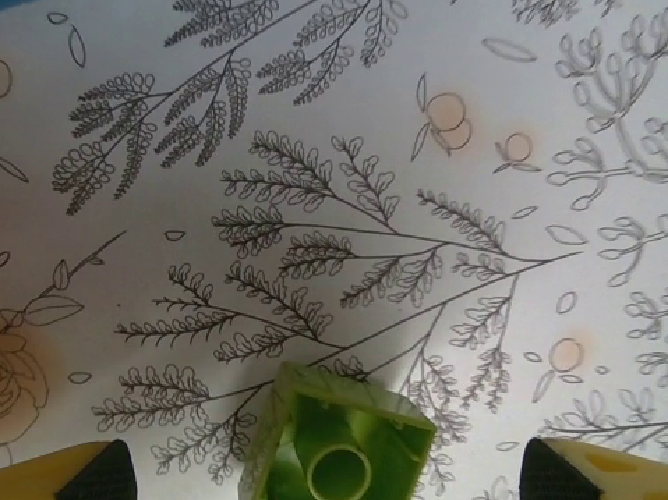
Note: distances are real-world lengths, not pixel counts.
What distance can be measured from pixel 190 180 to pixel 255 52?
1.24 inches

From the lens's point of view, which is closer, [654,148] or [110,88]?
[110,88]

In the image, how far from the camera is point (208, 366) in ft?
0.401

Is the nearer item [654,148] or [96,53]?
[96,53]

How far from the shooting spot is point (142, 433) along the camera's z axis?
0.120 meters

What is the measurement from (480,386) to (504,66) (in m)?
0.079

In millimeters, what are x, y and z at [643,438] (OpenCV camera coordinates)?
(84, 51, 148)

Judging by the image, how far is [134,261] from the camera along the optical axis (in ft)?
0.385

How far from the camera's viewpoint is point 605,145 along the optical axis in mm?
139

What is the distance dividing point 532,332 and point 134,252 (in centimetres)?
9.8

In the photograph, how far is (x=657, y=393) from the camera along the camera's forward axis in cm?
14.8

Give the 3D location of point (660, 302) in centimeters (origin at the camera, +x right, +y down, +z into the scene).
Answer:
(8.7, 1.4, 14.6)

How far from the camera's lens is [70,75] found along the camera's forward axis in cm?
11.2

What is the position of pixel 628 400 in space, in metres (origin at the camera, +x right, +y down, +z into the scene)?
(0.079, 0.041, 0.146)

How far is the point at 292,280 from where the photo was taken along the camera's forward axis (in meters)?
0.125

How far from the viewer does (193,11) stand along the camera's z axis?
116mm

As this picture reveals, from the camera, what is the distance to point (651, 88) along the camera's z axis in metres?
0.141

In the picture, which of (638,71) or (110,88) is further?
(638,71)

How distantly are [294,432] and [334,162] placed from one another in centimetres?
6.2

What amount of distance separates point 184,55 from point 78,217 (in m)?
0.042

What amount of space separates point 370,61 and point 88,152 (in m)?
0.065
